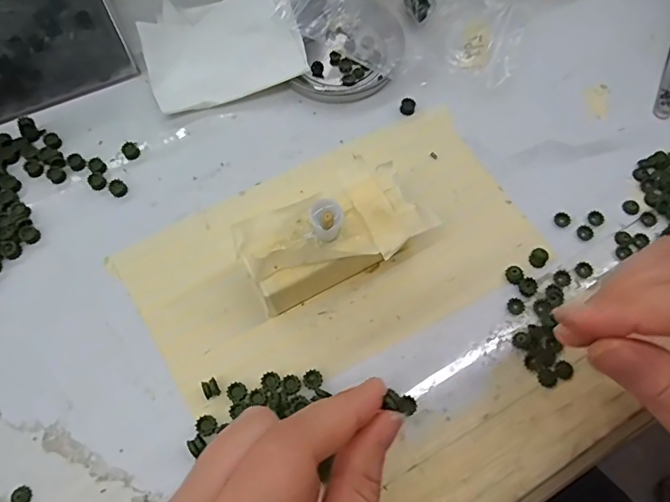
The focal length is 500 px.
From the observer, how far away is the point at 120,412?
8.92 inches

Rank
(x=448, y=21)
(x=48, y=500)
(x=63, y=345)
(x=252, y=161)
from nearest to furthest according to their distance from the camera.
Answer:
(x=48, y=500), (x=63, y=345), (x=252, y=161), (x=448, y=21)

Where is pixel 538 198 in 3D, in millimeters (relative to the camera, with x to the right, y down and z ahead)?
(109, -29, 267)

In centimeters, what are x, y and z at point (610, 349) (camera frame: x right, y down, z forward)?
(9.1, 3.2, 16.3)

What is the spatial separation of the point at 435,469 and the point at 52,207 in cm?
23.4

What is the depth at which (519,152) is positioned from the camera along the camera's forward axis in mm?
278

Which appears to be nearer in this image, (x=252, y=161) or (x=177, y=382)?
(x=177, y=382)

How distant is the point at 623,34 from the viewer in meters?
0.312

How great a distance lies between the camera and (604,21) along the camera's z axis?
31.5 cm

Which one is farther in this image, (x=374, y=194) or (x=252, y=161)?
(x=252, y=161)

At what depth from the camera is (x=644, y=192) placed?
267 millimetres

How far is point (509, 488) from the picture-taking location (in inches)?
8.40

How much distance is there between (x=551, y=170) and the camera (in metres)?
0.273

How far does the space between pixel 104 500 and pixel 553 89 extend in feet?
1.035

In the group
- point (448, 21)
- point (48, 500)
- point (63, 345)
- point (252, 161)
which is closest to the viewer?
point (48, 500)

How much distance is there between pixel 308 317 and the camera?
24.4cm

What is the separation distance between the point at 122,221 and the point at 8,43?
0.142 meters

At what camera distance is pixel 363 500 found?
0.157m

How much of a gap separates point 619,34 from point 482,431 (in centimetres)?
25.9

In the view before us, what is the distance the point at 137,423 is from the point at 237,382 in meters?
0.048

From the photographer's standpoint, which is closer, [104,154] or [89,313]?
[89,313]

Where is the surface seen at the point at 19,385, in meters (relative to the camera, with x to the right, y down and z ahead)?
(-0.148, 0.063, 0.233)
